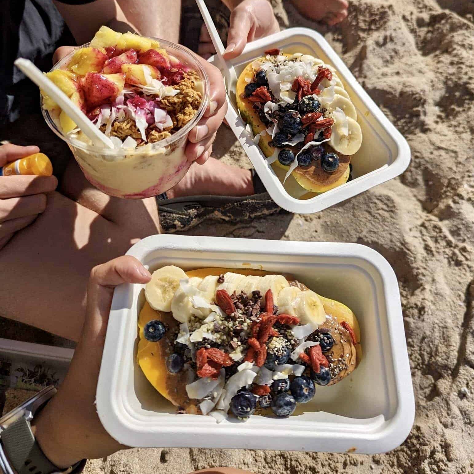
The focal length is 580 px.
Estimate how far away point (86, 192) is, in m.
0.577
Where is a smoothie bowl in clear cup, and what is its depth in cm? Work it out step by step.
Position in the image: (130, 110)
Endpoints: (117, 33), (144, 197)
Apparent size = sqrt((144 - 117)^2 + (197 - 33)^2) = 166 px
True size ≈ 11.9 cm
Depth = focal length * true size / apparent size = 580 * 11.9 / 166 = 41.6 cm
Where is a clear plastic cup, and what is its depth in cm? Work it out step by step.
Position in the image: (139, 160)
Endpoints: (93, 184), (208, 89)
Apparent size = sqrt((208 - 93)^2 + (184 - 89)^2) = 149 px
True size ≈ 11.2 cm
Depth = focal length * true size / apparent size = 580 * 11.2 / 149 = 43.6 cm
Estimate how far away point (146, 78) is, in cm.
40.7
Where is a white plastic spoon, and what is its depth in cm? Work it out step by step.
Position in the image: (64, 102)
Endpoints: (18, 58), (112, 148)
Apparent size = sqrt((112 - 18)^2 + (148 - 58)^2) = 130 px
True size ≈ 8.1 cm
Depth = focal length * true size / apparent size = 580 * 8.1 / 130 = 36.1 cm
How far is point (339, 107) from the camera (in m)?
0.579
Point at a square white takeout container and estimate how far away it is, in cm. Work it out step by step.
Position in the image: (331, 408)
Endpoints: (103, 361), (404, 351)
Apparent size = sqrt((404 - 103)^2 + (361 - 351)^2) = 301 px
True size ≈ 22.8 cm
Depth = focal length * true size / apparent size = 580 * 22.8 / 301 = 43.9 cm
